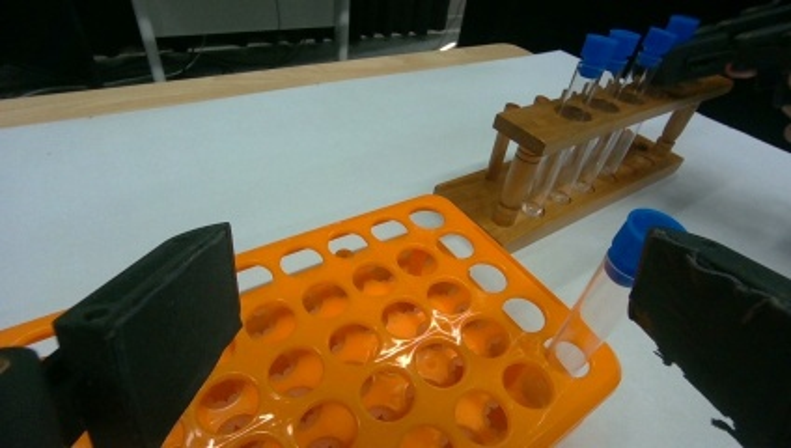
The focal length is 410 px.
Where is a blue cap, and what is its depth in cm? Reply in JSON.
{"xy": [627, 234], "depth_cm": 11.0}
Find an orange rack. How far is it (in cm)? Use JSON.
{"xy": [383, 355], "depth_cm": 14.4}
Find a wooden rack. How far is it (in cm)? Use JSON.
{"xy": [487, 191], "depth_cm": 28.6}
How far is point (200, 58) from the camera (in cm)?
191.5
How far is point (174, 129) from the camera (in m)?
0.326
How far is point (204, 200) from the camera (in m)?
0.267
